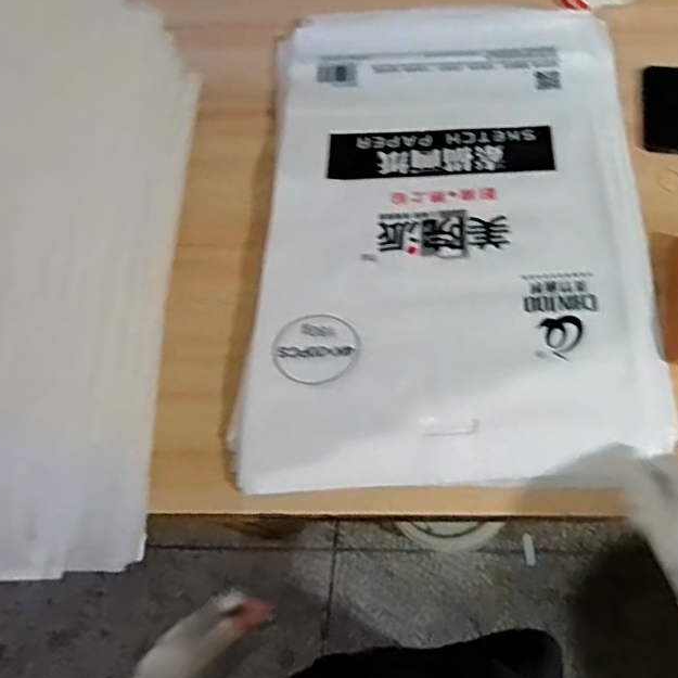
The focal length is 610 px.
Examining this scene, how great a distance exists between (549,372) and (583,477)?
11.2cm

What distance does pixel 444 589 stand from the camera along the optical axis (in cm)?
130.5

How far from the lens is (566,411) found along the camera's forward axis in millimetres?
582

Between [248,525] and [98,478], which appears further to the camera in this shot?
[248,525]

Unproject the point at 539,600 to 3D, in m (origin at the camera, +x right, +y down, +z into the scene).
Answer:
(0.420, 0.541, 1.241)

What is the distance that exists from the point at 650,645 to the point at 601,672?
111mm

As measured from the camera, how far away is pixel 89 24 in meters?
0.69

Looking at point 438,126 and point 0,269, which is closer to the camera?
point 0,269

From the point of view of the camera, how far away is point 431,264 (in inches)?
26.76

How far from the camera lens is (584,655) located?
120.0 cm

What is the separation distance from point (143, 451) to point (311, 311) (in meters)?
0.21

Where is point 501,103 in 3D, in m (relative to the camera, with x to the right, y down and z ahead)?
(0.211, -0.307, 0.747)

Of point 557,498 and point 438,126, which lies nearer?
point 557,498

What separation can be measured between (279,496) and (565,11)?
2.428 ft

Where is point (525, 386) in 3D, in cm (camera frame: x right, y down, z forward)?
(19.2, 4.9, 60.2)

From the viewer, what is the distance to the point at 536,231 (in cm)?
66.6

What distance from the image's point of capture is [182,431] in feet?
2.26

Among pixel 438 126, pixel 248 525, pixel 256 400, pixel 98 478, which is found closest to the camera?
pixel 98 478

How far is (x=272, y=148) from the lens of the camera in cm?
82.3

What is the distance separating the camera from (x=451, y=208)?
70.0 cm

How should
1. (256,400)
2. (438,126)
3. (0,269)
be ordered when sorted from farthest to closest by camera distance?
(438,126) → (256,400) → (0,269)

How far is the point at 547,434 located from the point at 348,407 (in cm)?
20.2

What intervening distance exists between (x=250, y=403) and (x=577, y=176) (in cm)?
45.2
